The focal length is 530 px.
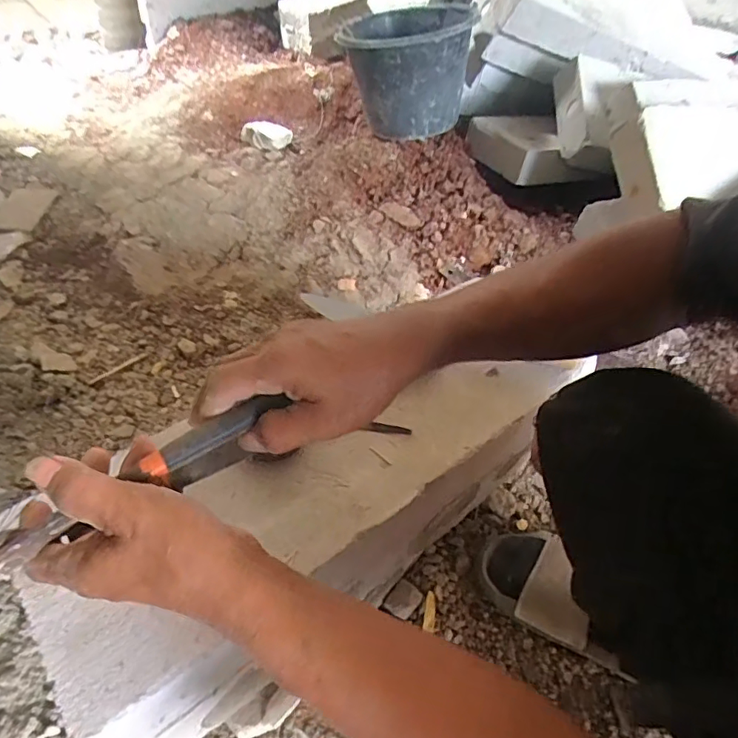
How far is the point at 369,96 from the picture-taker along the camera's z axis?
102.8cm

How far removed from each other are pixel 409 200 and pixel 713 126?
55.3 cm

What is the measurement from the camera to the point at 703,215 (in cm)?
31.5

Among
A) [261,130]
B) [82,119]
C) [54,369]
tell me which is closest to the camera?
[54,369]

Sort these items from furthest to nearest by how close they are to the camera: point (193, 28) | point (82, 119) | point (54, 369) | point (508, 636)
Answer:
1. point (193, 28)
2. point (82, 119)
3. point (54, 369)
4. point (508, 636)

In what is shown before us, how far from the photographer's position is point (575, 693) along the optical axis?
575mm

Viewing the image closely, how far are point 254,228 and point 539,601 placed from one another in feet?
2.758

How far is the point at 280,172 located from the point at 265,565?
1024mm

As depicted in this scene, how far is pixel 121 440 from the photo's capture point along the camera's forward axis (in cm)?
74.4

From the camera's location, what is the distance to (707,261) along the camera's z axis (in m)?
0.310

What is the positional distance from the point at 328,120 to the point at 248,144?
0.694 ft

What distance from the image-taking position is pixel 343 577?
0.460 metres

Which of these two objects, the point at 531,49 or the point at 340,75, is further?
the point at 340,75

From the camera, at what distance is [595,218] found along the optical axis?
1.028 metres

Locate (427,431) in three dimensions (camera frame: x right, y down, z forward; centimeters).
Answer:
(5.6, 6.0, 51.1)

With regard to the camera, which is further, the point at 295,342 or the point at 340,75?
the point at 340,75

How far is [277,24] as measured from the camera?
1830 millimetres

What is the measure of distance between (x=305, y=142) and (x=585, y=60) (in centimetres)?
63.4

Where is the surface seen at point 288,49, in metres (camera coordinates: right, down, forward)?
(-0.273, -1.080, 1.774)

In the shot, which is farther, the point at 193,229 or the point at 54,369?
the point at 193,229

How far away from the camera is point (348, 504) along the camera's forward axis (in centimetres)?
45.5

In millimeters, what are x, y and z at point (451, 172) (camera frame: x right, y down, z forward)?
(167, -402, 1079)

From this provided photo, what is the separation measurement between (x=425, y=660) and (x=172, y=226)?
3.371 feet
